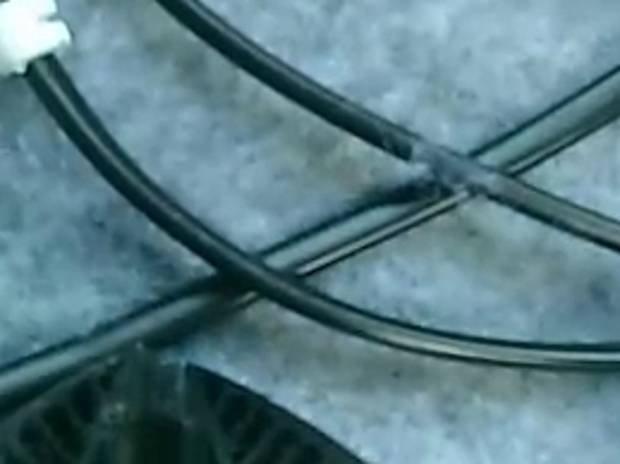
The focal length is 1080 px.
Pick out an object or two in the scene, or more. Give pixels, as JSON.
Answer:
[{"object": "black cord", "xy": [616, 99]}]

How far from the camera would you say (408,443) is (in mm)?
123

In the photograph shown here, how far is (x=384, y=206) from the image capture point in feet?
0.40

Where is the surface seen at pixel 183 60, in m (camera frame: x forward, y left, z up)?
(0.122, 0.014, 0.020)

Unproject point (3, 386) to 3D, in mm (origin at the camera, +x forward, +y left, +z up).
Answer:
(115, 33, -16)

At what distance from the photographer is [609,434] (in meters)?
0.13

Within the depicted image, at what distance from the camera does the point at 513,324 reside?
0.414 ft

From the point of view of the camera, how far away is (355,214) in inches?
4.84

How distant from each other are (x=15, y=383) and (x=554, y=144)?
6.6 cm

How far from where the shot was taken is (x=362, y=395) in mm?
123

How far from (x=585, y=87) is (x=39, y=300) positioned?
67 millimetres

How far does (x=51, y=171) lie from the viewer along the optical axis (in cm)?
11.8

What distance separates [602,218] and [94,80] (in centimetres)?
5.9

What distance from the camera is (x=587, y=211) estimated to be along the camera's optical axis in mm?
123
